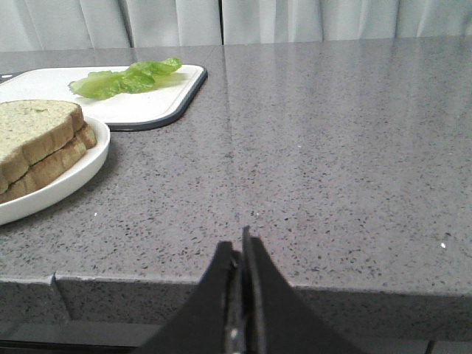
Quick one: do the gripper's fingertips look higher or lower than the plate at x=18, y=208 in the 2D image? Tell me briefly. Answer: In the 2D image, the gripper's fingertips appear lower than the plate at x=18, y=208.
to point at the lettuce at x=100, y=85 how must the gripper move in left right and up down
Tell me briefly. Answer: Just 175 millimetres to the left and 7 millimetres up.
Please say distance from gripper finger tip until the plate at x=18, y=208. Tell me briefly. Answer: Estimated at 201 millimetres.
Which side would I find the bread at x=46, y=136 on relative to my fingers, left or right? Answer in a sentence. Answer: Pretty sure it's left.
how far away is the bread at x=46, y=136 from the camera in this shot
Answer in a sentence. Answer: The bread at x=46, y=136 sits about 293 millimetres away.
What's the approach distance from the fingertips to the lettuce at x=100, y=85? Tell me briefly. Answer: 372 millimetres ahead.
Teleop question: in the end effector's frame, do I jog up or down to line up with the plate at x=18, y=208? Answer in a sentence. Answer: To aim directly at the plate at x=18, y=208, the end effector must shift, in its own frame, down.
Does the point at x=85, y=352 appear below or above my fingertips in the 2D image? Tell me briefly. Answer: In the 2D image, the point at x=85, y=352 is below the fingertips.
